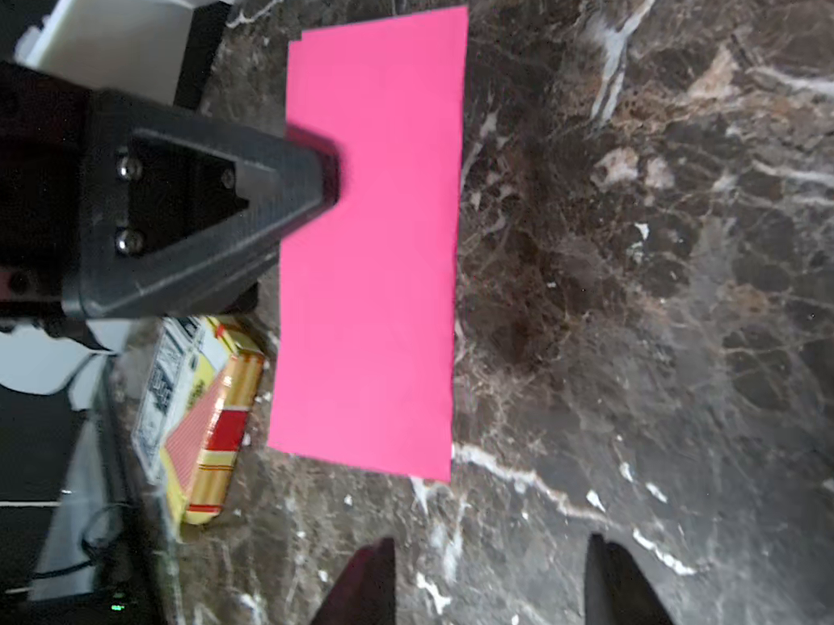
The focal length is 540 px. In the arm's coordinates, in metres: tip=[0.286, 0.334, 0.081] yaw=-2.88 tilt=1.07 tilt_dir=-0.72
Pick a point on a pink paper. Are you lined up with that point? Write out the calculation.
Pink paper: at (373, 86)
Spot straight below the gripper: (671, 535)
Gap right in the picture ~ -0.038 m
Gap up in the picture ~ 0.107 m
Picture right, in the arm's axes = (cos(yaw), sin(yaw)) = (cos(-2.88), sin(-2.88)) = (-0.966, -0.259)
Picture up, in the arm's axes = (-sin(yaw), cos(yaw)) = (0.259, -0.966)
Move = gap right * picture right + gap up * picture up = -0.038 * (-0.966, -0.259) + 0.107 * (0.259, -0.966) = (0.064, -0.094) m
Goal = tip + move = (0.286, 0.334) + (0.064, -0.094) = (0.350, 0.240) m
Distance to move = sqrt(0.064**2 + (-0.094)**2) = 0.114 m
Lined up (within 0.02 m)? 0.114 >= 0.02, so no
